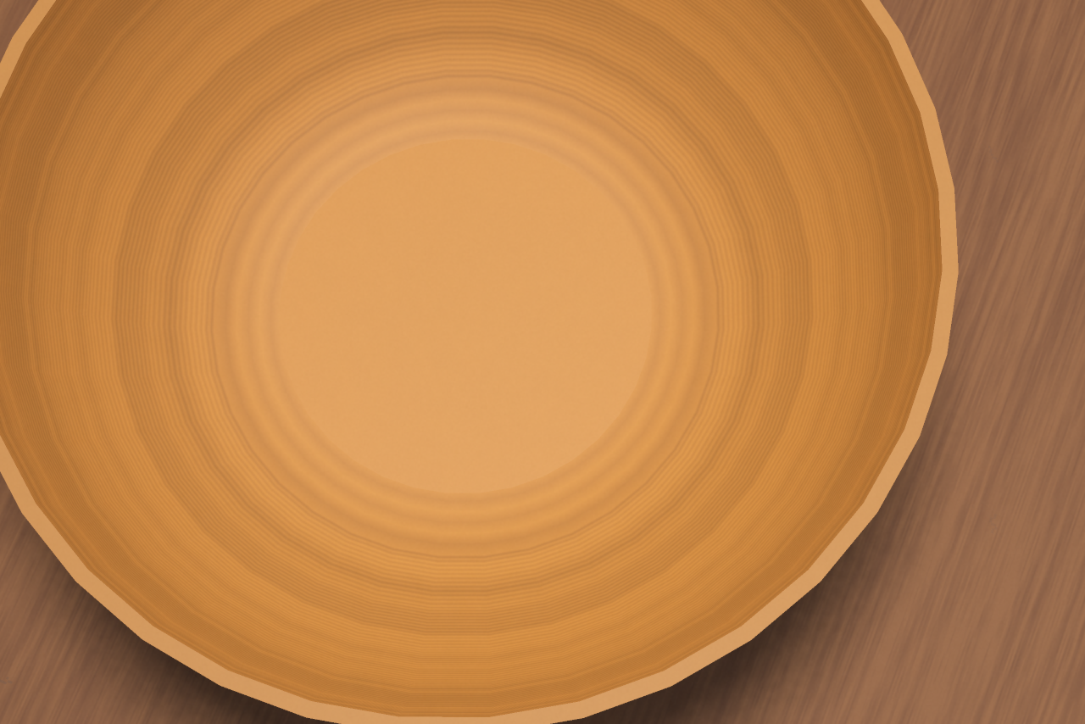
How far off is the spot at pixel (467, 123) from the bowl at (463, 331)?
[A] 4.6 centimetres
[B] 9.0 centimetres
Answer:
A
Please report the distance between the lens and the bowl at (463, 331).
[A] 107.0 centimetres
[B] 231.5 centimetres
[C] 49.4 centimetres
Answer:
C
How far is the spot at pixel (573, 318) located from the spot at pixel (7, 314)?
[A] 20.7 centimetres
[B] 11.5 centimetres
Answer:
B
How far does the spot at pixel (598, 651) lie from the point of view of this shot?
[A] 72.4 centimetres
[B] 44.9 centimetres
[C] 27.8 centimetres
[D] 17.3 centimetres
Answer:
B
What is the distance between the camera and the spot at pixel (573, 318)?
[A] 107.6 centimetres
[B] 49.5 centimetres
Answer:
B
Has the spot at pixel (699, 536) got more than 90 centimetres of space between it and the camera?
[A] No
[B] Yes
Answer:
A
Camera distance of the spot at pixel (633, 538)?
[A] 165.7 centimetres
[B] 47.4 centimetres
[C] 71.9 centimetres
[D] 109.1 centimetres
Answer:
B
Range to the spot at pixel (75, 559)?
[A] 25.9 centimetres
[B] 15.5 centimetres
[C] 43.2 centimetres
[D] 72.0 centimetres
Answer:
C
